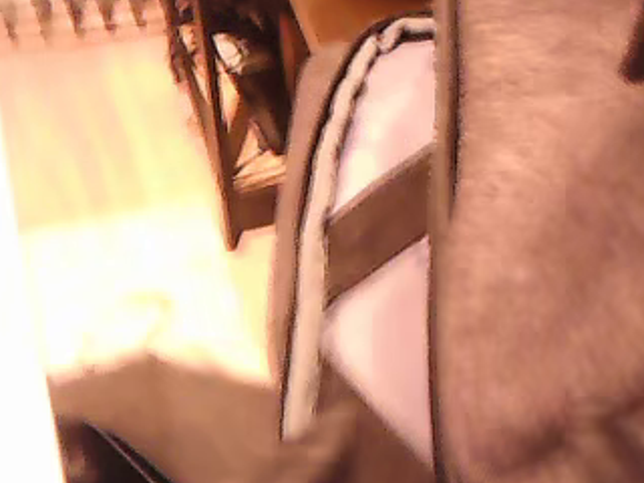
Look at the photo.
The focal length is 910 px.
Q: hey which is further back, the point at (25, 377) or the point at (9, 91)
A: The point at (9, 91)
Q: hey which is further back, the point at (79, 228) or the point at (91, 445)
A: The point at (79, 228)
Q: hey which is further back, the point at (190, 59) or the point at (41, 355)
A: The point at (190, 59)
